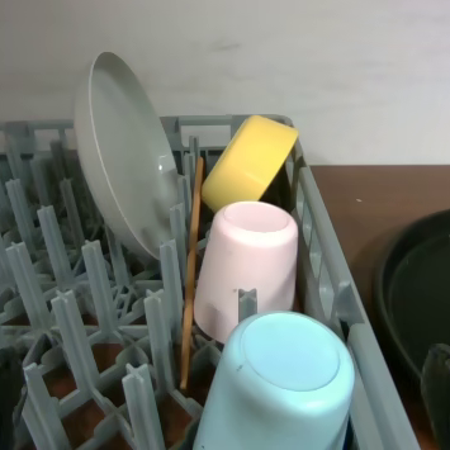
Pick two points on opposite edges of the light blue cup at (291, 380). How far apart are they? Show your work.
Actual size ≈ 6.1 cm
Edge pixels: (213, 380), (353, 380)
Size in pixels = 353 - 213 = 140 px
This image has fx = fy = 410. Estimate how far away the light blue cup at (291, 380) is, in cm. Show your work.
Depth = focal length · actual size / size in pixels = 410 · 6.1 / 140 = 17.9 cm
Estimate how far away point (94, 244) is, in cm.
28.2
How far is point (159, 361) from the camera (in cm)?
25.3
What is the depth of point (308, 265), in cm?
31.0
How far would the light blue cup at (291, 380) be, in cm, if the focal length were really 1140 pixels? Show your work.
Depth = focal length · actual size / size in pixels = 1140 · 6.1 / 140 = 49.7 cm
